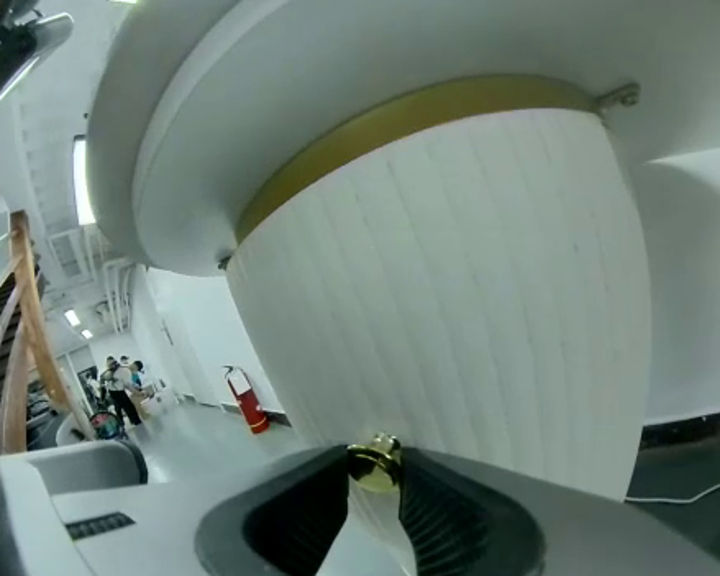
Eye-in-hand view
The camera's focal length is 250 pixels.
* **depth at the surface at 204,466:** 1247mm
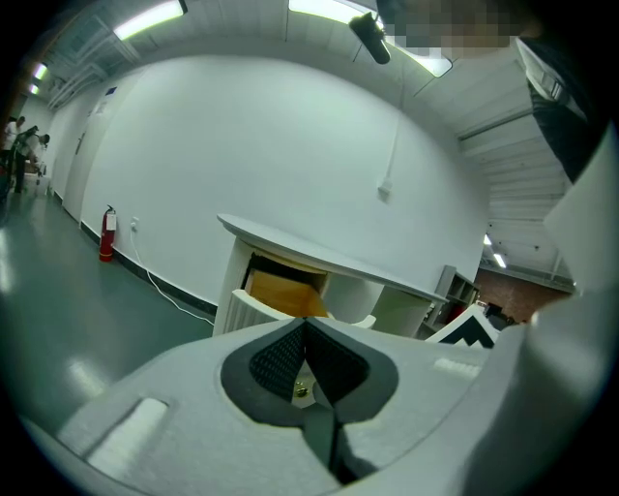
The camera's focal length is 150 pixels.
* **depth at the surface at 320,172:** 895mm
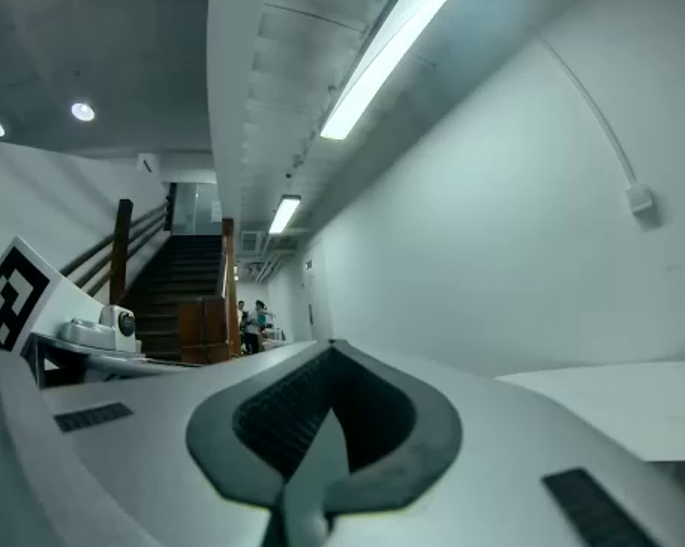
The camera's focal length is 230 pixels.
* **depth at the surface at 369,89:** 922mm
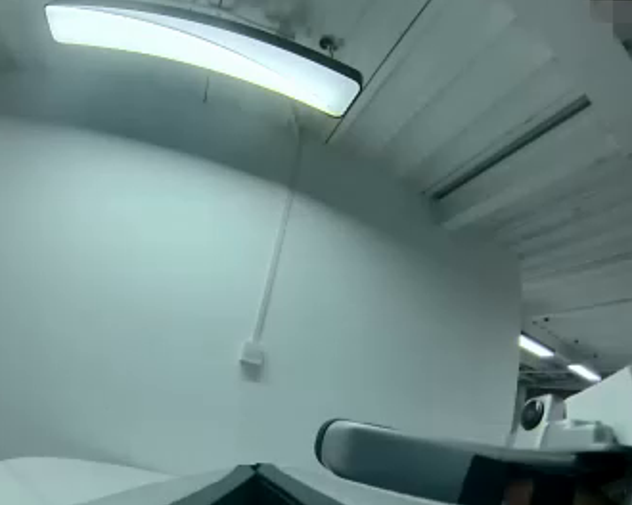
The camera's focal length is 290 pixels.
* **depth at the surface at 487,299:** 1930mm
